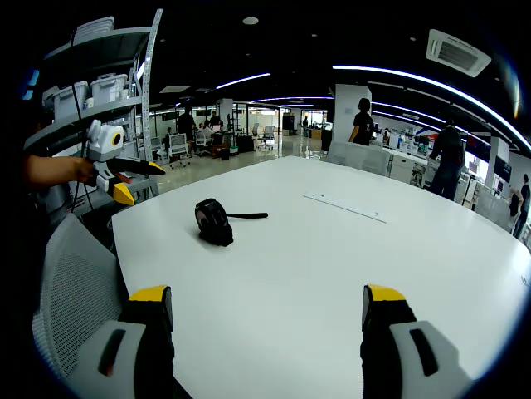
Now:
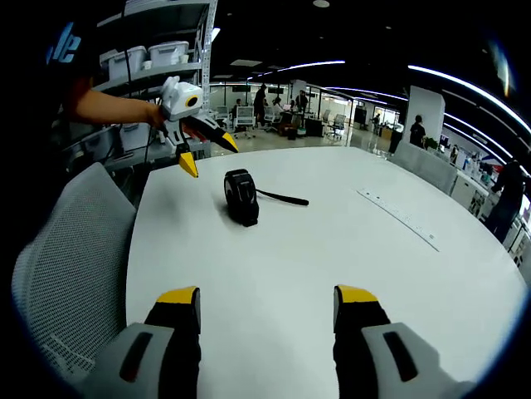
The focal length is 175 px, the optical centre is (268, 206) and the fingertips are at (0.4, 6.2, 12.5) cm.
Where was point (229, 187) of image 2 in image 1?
[203, 216]
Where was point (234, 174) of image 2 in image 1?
[205, 204]
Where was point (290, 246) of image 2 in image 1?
[267, 252]
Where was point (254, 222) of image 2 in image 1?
[231, 241]
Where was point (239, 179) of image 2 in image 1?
[211, 207]
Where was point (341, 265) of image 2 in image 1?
[315, 261]
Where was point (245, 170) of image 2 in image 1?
[213, 199]
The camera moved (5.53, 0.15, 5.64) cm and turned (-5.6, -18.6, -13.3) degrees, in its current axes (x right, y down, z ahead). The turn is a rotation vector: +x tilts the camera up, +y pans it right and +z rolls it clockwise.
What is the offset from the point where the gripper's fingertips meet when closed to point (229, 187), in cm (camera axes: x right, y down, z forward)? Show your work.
Match in image 1: (203, 216)
Lens distortion: too large to triangulate
Depth ≈ 32.8 cm
Right of the camera = (x - centre x) × depth / focal length = (229 - 268) × 32.8 / 175 = -7.3 cm
Down from the camera = (y - centre y) × depth / focal length = (187 - 206) × 32.8 / 175 = -3.6 cm
Offset = (right, down, depth) - fingertips = (-7.3, -3.6, 32.8) - (0.4, 6.2, 12.5) = (-7.7, -9.8, 20.3) cm
Between the fingers? no
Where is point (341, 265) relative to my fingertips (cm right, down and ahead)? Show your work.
Match in image 1: (315, 261)
Lens distortion: too large to triangulate
Depth ≈ 24.8 cm
Right of the camera ≈ 11.5 cm
Down from the camera ≈ 9.3 cm
Offset = (right, down, depth) - fingertips = (11.5, 9.3, 24.8) - (0.4, 6.2, 12.5) = (11.1, 3.1, 12.3) cm
Between the fingers? no
